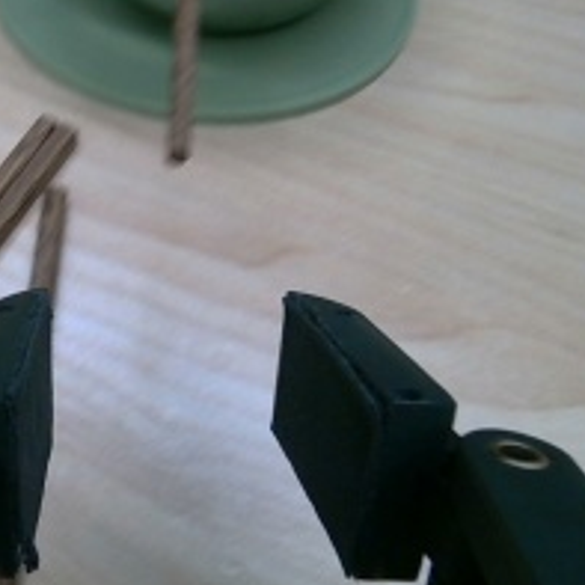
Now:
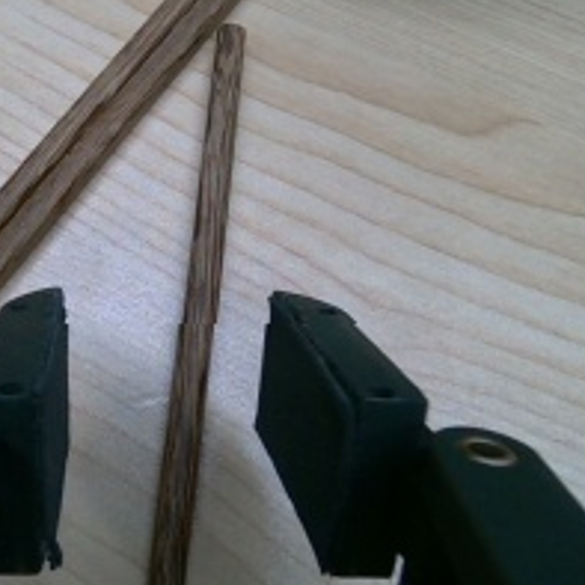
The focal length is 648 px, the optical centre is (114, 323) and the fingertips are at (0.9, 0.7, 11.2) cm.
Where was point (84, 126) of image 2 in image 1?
out of view
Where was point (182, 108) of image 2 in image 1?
[13, 263]
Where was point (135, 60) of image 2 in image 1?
out of view
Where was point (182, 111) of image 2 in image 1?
[12, 265]
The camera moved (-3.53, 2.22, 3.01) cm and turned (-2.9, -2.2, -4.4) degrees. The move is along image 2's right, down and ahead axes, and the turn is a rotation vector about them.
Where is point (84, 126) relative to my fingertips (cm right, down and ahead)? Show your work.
In image 1: out of view, so can't triangulate
Depth by eye: about 14.4 cm
Right of the camera = (x - centre x) * depth / focal length = (84 - 114) * 14.4 / 648 = -0.7 cm
Down from the camera = (y - centre y) * depth / focal length = (126 - 323) * 14.4 / 648 = -4.4 cm
From the fingertips = (right, down, depth) - fingertips = (-0.7, -4.4, 14.4) - (0.9, 0.7, 11.2) = (-1.6, -5.1, 3.2) cm
Is that point where the fingertips would close? no
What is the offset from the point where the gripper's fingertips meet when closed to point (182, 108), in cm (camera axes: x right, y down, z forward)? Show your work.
In image 1: (13, 263)
Lens distortion: small
Without the rotation = (13, 263) rotated by (2.9, 2.2, 4.4) degrees = (44, 224)
Disparity in x = 44 - 182 = -138 px
Pixels from centre = 44 - 114 = -70 px
Depth = (focal length * move right - pixels from centre * move ahead) / disparity = (648 * (-3.53) - (-70) * 3.01) / (-138) = (-2287.44 - (-210.7)) / (-138) = -2076.74 / (-138) = 15.0 cm
Right of the camera = (x - centre x) * depth / focal length = (182 - 114) * 15.0 / 648 = 1.6 cm
Down from the camera = (y - centre y) * depth / focal length = (108 - 323) * 15.0 / 648 = -5.0 cm
From the fingertips = (right, down, depth) - fingertips = (1.6, -5.0, 15.0) - (0.9, 0.7, 11.2) = (0.7, -5.7, 3.8) cm
Is that point where the fingertips would close? no
